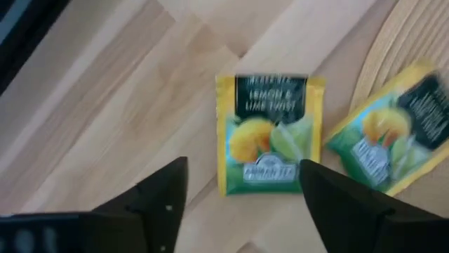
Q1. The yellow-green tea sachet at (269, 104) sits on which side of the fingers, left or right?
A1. Right for the yellow-green tea sachet at (269, 104).

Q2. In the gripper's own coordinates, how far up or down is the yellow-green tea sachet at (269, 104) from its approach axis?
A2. Go 22 mm up.

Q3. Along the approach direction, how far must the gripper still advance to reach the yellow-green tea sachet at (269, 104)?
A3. Roughly 40 mm ahead of the tips.

